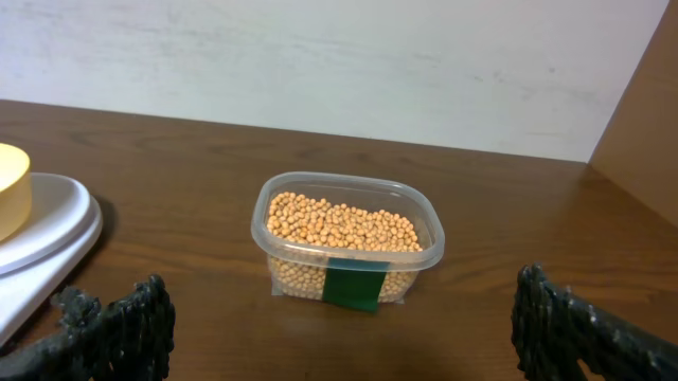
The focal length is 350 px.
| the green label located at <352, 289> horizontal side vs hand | right |
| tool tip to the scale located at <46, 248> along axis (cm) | 15 |
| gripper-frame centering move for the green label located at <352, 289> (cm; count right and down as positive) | 1, 12 |
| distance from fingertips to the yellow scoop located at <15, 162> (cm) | 32 |
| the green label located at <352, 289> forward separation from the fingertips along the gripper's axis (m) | 0.15 |
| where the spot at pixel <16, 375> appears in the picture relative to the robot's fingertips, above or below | below |
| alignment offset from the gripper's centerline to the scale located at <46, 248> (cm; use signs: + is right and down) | -23, 8 |
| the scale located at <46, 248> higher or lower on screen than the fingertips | higher |
